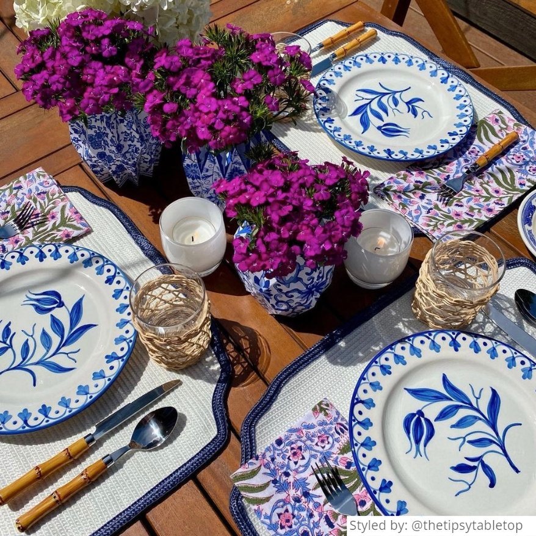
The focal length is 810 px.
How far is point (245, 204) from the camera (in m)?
0.89
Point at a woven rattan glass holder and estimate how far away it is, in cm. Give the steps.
Position in the image: (171, 314)
Endpoints: (160, 264), (184, 367)
Span in pixels = √((184 - 160)² + (367 - 264)²) = 106 px
Physical span ≈ 12.4 cm
Depth = focal length · physical span / span in pixels = 810 · 12.4 / 106 = 94.8 cm
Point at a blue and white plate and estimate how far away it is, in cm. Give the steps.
Position in the image: (392, 107)
Endpoints: (314, 97), (472, 116)
Span in pixels = √((472 - 314)² + (116 - 97)²) = 159 px
Physical span ≈ 23.4 cm
Depth = focal length · physical span / span in pixels = 810 · 23.4 / 159 = 119.2 cm
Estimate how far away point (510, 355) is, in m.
0.94
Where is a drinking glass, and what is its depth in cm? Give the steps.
Position in the image: (458, 279)
Endpoints: (427, 325), (487, 237)
Span in pixels = √((487 - 427)² + (325 - 237)²) = 107 px
Physical span ≈ 12.9 cm
Depth = focal length · physical span / span in pixels = 810 · 12.9 / 107 = 97.7 cm
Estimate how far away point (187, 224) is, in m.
1.04
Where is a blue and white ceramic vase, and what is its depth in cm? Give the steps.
Position in the image: (287, 287)
Endpoints: (238, 275), (322, 292)
Span in pixels = √((322 - 238)² + (292 - 275)²) = 86 px
Physical span ≈ 10.1 cm
Depth = focal length · physical span / span in pixels = 810 · 10.1 / 86 = 95.1 cm
